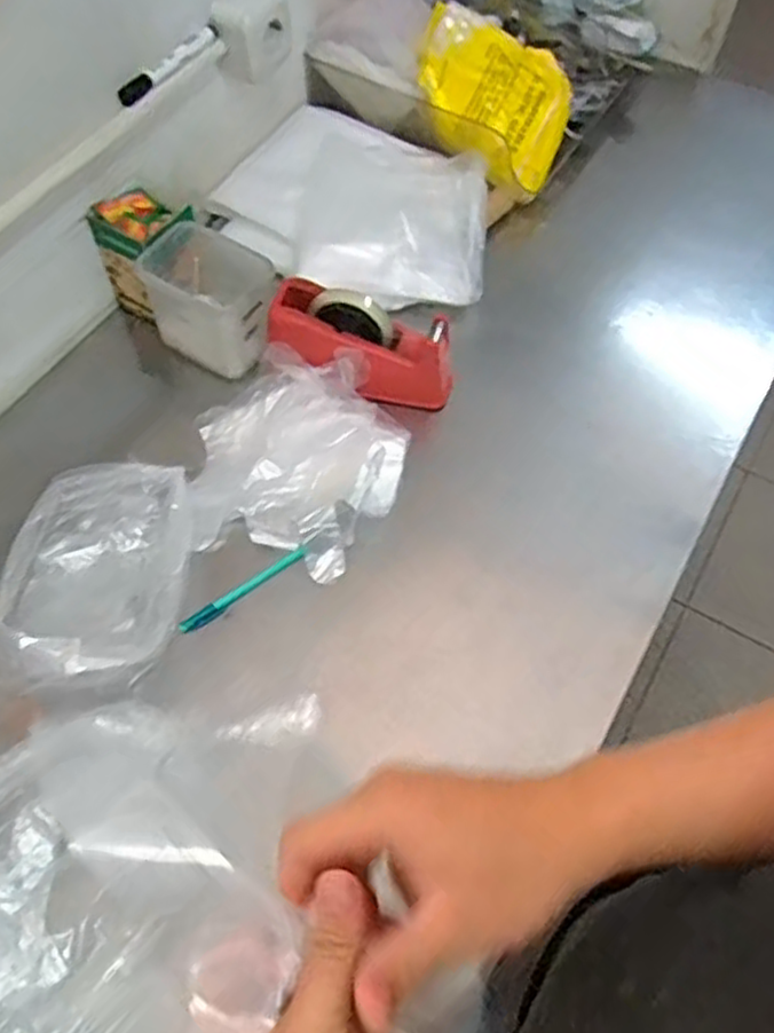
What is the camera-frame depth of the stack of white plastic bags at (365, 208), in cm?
98.7
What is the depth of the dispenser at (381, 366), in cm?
84.3
